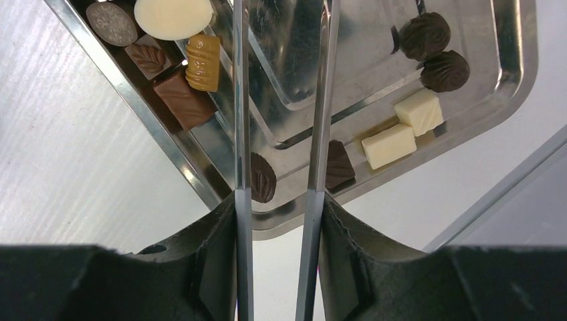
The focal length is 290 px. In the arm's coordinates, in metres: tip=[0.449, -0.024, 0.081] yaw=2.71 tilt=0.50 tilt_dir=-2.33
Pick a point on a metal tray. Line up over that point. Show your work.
Metal tray: pixel (493, 23)
Going straight down, the gripper lands at: (263, 145)
Gap right in the image ~ 0.161 m
Gap up in the image ~ 0.083 m
Image right, in the arm's axes = (cos(yaw), sin(yaw)) = (cos(2.71), sin(2.71)) = (-0.908, 0.418)
Image up, in the arm's axes = (-sin(yaw), cos(yaw)) = (-0.418, -0.908)
Move = gap right * image right + gap up * image up = 0.161 * (-0.908, 0.418) + 0.083 * (-0.418, -0.908) = (-0.181, -0.008) m
New position = tip + move = (0.449, -0.024) + (-0.181, -0.008) = (0.268, -0.032) m
Distance to move = sqrt((-0.181)**2 + (-0.008)**2) = 0.181 m
Lined up before moving (within 0.02 m)? 0.181 >= 0.02, so no
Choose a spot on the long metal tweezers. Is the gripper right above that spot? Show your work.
Long metal tweezers: pixel (309, 259)
Going straight down, the gripper lands at: (263, 145)
Gap right in the image ~ 0.004 m
Gap up in the image ~ -0.001 m
Image right, in the arm's axes = (cos(yaw), sin(yaw)) = (cos(2.71), sin(2.71)) = (-0.908, 0.418)
Image up, in the arm's axes = (-sin(yaw), cos(yaw)) = (-0.418, -0.908)
Move = gap right * image right + gap up * image up = 0.004 * (-0.908, 0.418) + (-0.001) * (-0.418, -0.908) = (-0.003, 0.003) m
New position = tip + move = (0.449, -0.024) + (-0.003, 0.003) = (0.446, -0.021) m
Distance to move = sqrt((-0.003)**2 + 0.003**2) = 0.004 m
Lined up (within 0.02 m)? 0.004 < 0.02, so yes
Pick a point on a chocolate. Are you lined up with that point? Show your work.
Chocolate: pixel (445, 73)
Going straight down, the gripper lands at: (263, 145)
Gap right in the image ~ 0.122 m
Gap up in the image ~ 0.052 m
Image right, in the arm's axes = (cos(yaw), sin(yaw)) = (cos(2.71), sin(2.71)) = (-0.908, 0.418)
Image up, in the arm's axes = (-sin(yaw), cos(yaw)) = (-0.418, -0.908)
Move = gap right * image right + gap up * image up = 0.122 * (-0.908, 0.418) + 0.052 * (-0.418, -0.908) = (-0.133, 0.004) m
New position = tip + move = (0.449, -0.024) + (-0.133, 0.004) = (0.316, -0.020) m
Distance to move = sqrt((-0.133)**2 + 0.004**2) = 0.133 m
Lined up (within 0.02 m)? 0.133 >= 0.02, so no
